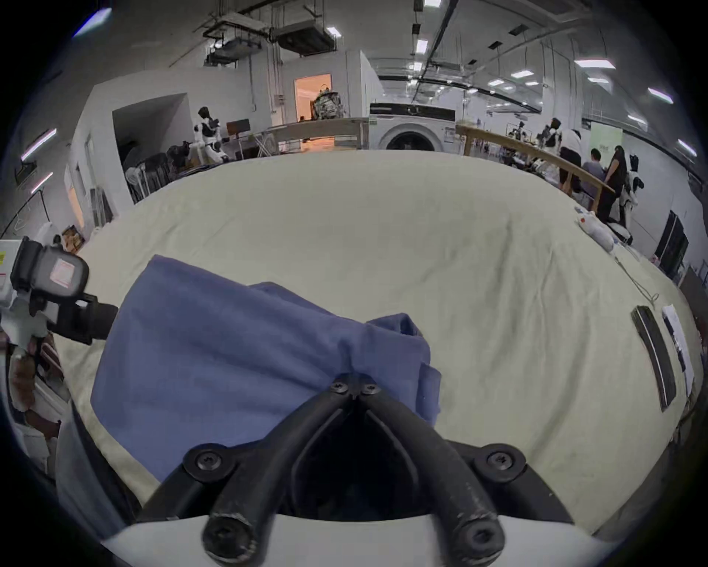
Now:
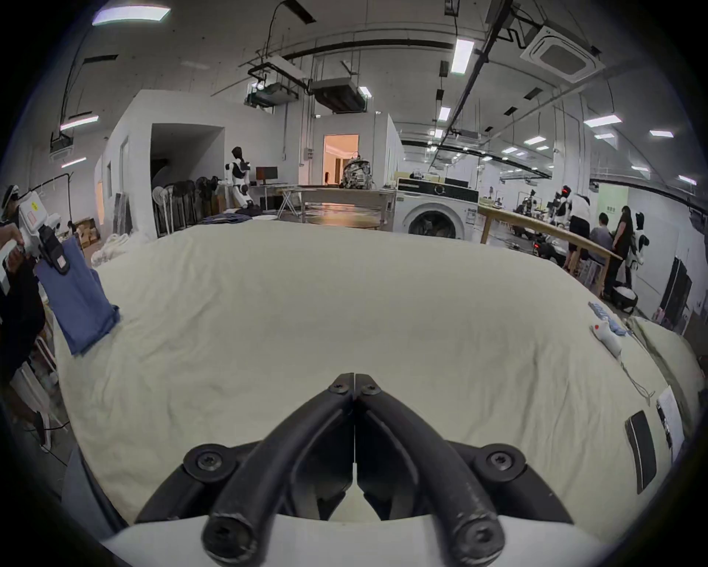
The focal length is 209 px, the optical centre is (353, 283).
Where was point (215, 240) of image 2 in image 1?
[187, 185]
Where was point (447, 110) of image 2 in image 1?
[424, 42]
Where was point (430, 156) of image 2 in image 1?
[412, 90]
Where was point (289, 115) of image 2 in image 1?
[254, 66]
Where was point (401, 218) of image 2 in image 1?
[377, 141]
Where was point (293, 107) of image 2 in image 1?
[257, 57]
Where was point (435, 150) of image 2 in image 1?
[416, 83]
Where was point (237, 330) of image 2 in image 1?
[199, 230]
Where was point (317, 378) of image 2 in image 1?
[263, 241]
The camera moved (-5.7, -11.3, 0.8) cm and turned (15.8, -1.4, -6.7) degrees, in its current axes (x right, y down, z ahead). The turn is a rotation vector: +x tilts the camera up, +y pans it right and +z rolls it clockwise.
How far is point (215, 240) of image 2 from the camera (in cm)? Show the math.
Same point in image 1: (187, 185)
Lens distortion: too large to triangulate
Depth ≈ 70.5 cm
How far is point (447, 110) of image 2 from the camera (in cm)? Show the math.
Same point in image 1: (424, 42)
Lens distortion: too large to triangulate
Depth ≈ 453.0 cm
